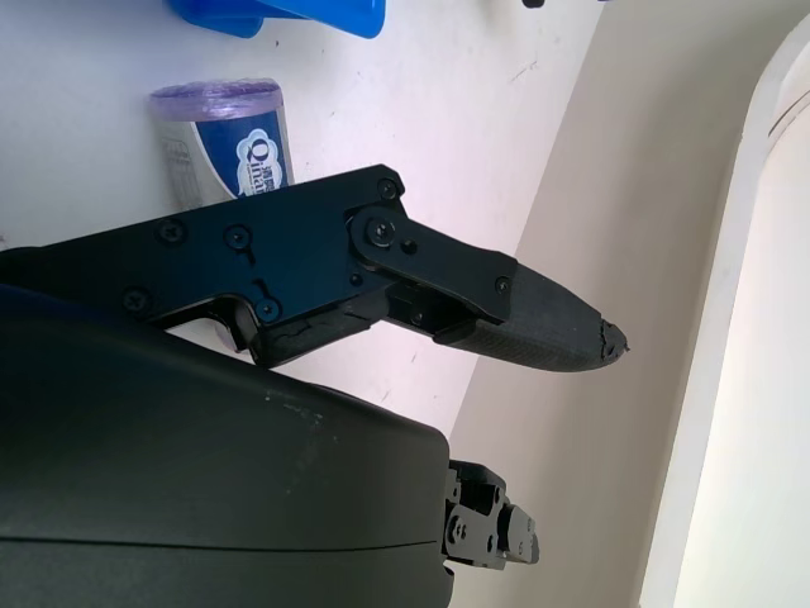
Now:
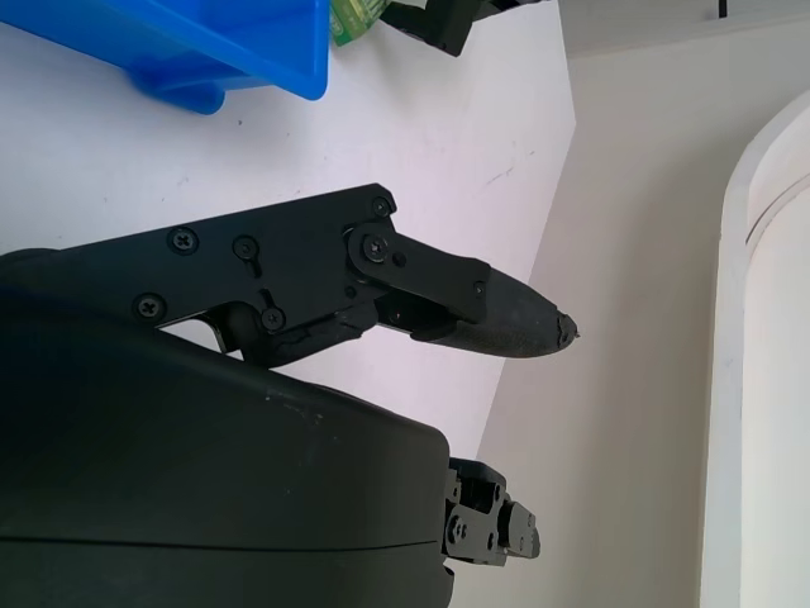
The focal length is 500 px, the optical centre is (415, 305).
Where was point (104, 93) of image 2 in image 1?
[143, 26]
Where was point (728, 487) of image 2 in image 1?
[709, 384]
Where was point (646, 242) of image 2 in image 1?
[661, 137]
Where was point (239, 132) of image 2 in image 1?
[275, 54]
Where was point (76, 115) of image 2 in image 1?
[119, 57]
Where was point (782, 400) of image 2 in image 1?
[770, 303]
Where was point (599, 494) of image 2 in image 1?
[588, 383]
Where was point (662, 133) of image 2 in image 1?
[696, 10]
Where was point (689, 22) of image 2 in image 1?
out of view
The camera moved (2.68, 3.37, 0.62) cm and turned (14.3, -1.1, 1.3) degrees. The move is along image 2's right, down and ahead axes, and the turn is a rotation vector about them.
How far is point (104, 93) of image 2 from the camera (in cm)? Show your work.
Match in image 1: (143, 26)
Lens distortion: small
Corrected for the turn = (143, 26) rotated by (-14.3, 1.1, -1.3) degrees = (176, 179)
Disparity in y = 179 - 93 = 86 px
Pixels from centre = 179 - 305 = -126 px
Depth = (focal length × move down - pixels from centre × move ahead) / disparity = (500 × 3.37 - (-126) × 0.62) / 86 = (1685 - (-78.12)) / 86 = 1763.12 / 86 = 20.5 cm
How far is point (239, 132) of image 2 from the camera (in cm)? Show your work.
Match in image 1: (275, 54)
Lens distortion: small
Corrected for the turn = (275, 54) rotated by (-14.3, 1.1, -1.3) degrees = (293, 199)
Disparity in y = 199 - 132 = 67 px
Pixels from centre = 199 - 305 = -106 px
Depth = (focal length × move down - pixels from centre × move ahead) / disparity = (500 × 3.37 - (-106) × 0.62) / 67 = (1685 - (-65.72)) / 67 = 1750.72 / 67 = 26.1 cm
